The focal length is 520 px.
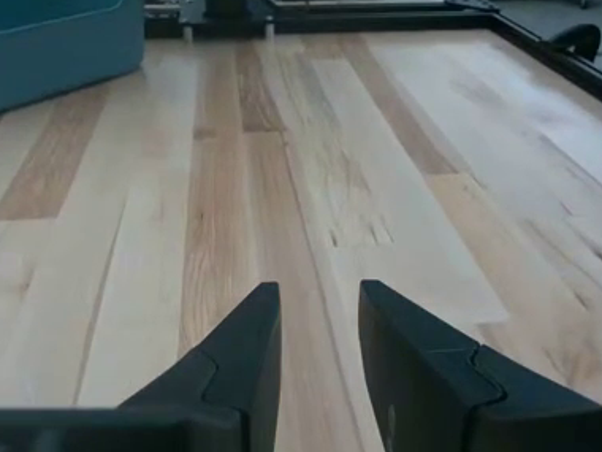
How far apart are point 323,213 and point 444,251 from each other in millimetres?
83

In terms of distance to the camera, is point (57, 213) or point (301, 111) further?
point (301, 111)

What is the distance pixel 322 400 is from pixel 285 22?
1.884ft

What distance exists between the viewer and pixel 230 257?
0.315 m

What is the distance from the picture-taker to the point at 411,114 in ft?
1.616

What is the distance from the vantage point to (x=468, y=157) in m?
0.426

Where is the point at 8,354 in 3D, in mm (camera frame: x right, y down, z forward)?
(-146, 64, 248)

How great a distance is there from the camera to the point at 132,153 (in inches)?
16.34

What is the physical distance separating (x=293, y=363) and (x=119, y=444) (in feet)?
0.736

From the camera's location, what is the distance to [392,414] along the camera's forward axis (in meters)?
0.087

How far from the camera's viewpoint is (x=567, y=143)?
17.84 inches

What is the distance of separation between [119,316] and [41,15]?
19.45 inches

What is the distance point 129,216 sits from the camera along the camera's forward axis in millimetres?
344

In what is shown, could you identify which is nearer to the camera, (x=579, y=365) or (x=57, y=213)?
(x=579, y=365)

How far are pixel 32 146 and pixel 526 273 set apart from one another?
15.28 inches

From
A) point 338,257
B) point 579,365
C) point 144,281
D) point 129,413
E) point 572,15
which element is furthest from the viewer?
point 572,15

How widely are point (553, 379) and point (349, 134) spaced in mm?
265

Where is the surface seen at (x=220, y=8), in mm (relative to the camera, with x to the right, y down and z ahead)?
(-106, -286, 663)

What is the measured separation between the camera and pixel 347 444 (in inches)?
8.69

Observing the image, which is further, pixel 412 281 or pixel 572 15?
pixel 572 15

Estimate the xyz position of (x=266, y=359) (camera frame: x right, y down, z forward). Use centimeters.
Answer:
(-0.5, 1.9, 7.5)

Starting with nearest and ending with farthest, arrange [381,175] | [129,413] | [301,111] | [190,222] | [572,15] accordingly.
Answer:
[129,413], [190,222], [381,175], [301,111], [572,15]

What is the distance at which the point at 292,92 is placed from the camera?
528 millimetres
